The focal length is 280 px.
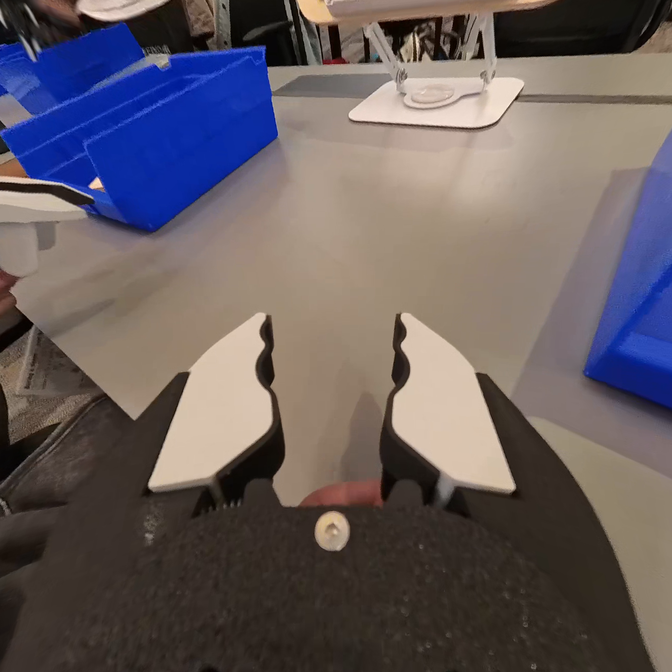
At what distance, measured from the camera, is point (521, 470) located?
0.208 ft

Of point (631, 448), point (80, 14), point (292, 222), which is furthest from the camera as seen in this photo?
point (80, 14)

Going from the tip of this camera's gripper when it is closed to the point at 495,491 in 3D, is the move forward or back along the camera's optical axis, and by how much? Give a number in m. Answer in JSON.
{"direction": "back", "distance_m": 0.084}

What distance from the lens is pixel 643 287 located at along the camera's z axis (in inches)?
4.71

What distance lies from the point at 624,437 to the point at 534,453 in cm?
13.6

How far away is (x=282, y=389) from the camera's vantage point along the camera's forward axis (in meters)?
0.198

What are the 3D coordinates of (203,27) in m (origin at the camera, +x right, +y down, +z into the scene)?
(-0.929, -2.163, 1.976)

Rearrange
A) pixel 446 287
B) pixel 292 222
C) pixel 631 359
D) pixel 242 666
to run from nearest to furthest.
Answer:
pixel 242 666, pixel 631 359, pixel 446 287, pixel 292 222

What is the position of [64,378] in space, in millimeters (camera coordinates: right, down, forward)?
(-593, 94, 615)

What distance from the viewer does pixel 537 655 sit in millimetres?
37

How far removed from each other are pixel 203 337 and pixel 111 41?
994mm

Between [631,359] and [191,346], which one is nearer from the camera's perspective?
[631,359]

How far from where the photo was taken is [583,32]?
0.970 metres

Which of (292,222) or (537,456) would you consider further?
(292,222)

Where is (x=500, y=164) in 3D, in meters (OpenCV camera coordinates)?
(0.182, -0.191, 0.313)

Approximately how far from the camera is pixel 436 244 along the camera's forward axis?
257 mm

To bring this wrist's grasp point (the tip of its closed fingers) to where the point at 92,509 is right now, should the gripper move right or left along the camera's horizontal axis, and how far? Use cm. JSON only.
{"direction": "left", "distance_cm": 4.7}

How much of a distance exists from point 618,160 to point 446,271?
0.754ft

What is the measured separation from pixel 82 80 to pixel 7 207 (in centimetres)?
83.2

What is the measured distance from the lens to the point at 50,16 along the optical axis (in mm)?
545

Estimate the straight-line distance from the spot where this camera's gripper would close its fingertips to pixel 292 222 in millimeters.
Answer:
212

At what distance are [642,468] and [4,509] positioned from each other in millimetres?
462

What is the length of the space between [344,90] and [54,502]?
72.1 cm

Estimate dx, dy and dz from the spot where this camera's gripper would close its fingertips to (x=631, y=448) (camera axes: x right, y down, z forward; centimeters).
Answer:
(15.3, 6.8, 0.2)

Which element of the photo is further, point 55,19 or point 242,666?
point 55,19

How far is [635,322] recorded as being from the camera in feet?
0.383

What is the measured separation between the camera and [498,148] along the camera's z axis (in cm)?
33.2
